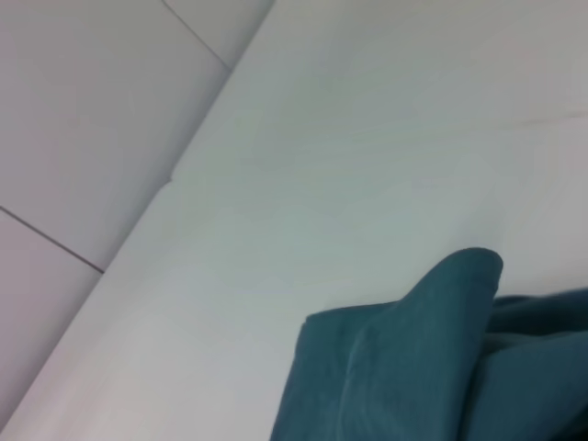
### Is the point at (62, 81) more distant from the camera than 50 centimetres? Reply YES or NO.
YES

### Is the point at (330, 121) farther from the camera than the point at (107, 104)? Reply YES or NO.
NO

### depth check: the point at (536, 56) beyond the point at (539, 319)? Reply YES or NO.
YES

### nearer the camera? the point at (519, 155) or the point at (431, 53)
the point at (519, 155)

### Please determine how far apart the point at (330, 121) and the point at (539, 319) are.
approx. 35.1 centimetres

